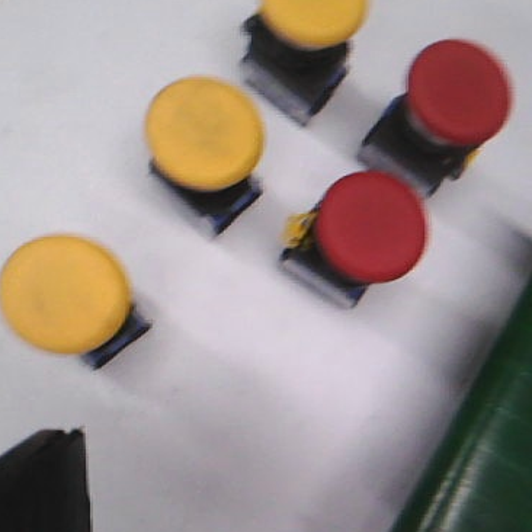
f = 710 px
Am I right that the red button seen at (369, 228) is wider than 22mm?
Yes.
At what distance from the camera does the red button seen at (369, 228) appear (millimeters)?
232mm, roughly.
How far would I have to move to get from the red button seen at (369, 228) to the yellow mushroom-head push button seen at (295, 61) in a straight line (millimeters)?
It's about 80mm.
